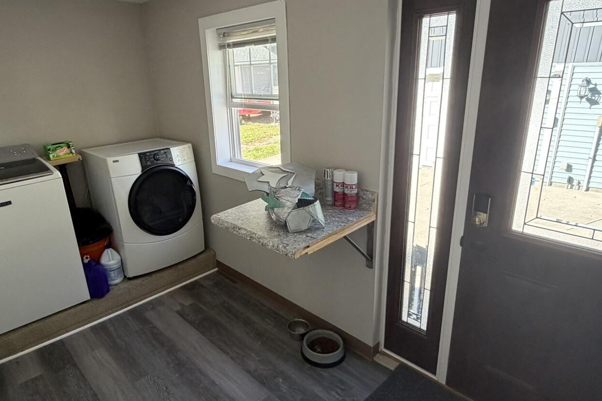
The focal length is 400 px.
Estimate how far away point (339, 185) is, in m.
2.173
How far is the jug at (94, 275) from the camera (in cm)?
296.6
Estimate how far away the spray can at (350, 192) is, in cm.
217.1
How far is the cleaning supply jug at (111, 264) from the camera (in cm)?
315.2
